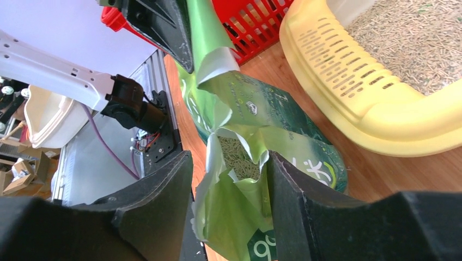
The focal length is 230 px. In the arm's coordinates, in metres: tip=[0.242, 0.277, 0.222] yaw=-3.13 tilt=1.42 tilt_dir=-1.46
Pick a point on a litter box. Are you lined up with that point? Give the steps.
Litter box: at (403, 123)
Going straight down, the gripper lands at: (219, 157)
Gap right in the image ≈ 0.111 m
Gap up in the image ≈ 0.042 m
Image right, in the arm's axes = (cos(yaw), sin(yaw)) = (cos(-3.13), sin(-3.13)) = (-1.000, -0.012)
Image up, in the arm's axes = (-sin(yaw), cos(yaw)) = (0.012, -1.000)
Move = gap right · image right + gap up · image up = 0.111 · (-1.000, -0.012) + 0.042 · (0.012, -1.000) = (-0.110, -0.043) m
New position = tip + move = (0.242, 0.277) + (-0.110, -0.043) = (0.132, 0.234) m
Length of the move = √((-0.110)² + (-0.043)²) = 0.118 m
Lined up (within 0.02 m)? 0.118 ≥ 0.02, so no
